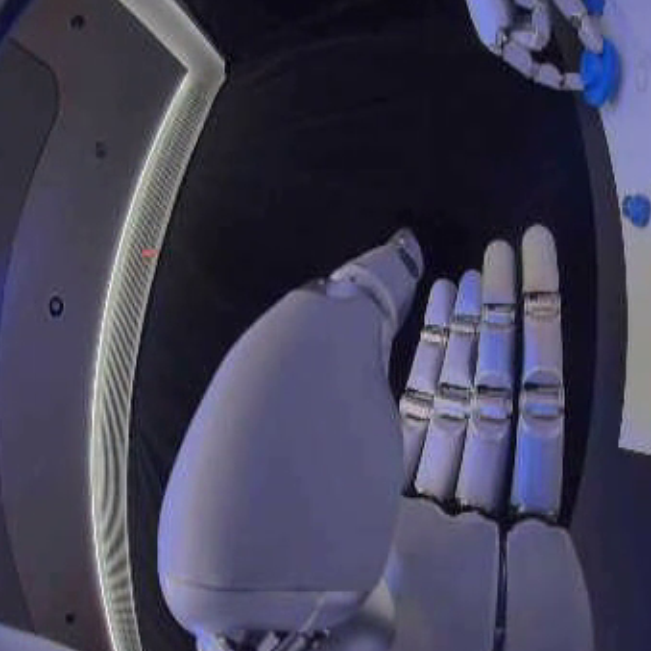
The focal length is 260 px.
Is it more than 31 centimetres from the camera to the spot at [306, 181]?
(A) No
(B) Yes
B
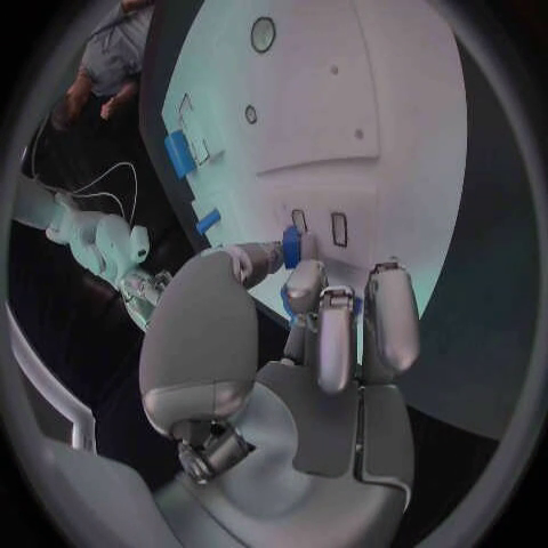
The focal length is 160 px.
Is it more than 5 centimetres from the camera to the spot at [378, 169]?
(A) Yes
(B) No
A
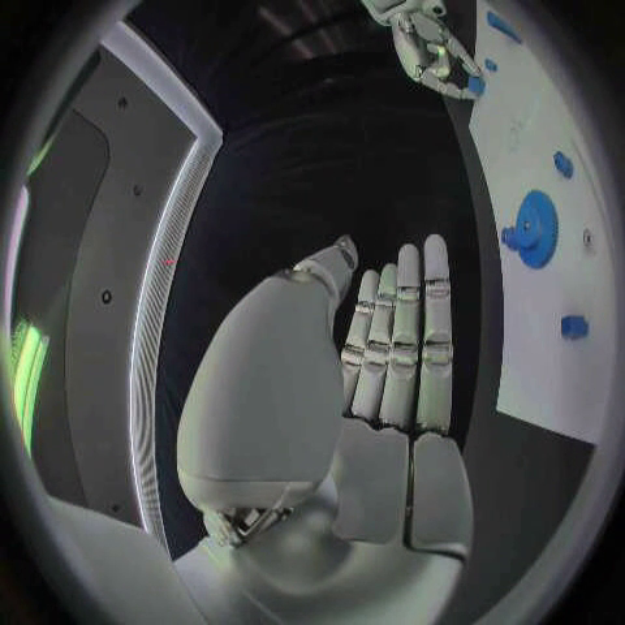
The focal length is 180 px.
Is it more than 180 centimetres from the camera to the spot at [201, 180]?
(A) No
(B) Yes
A
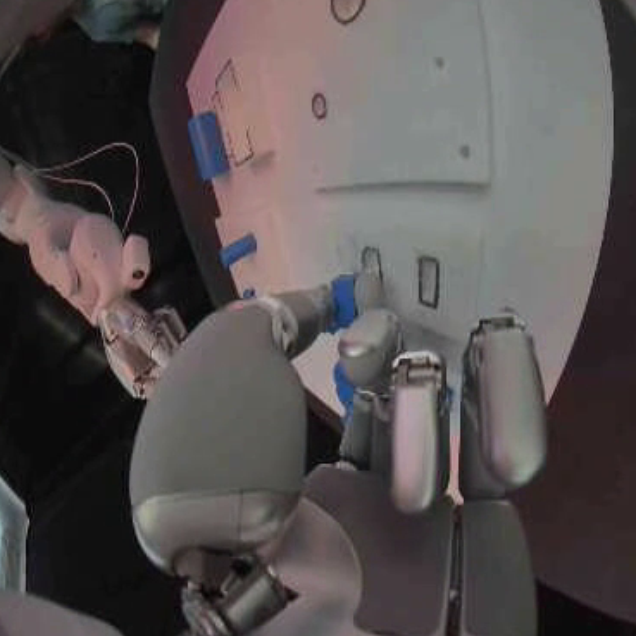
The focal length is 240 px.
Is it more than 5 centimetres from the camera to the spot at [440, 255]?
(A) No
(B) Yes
B
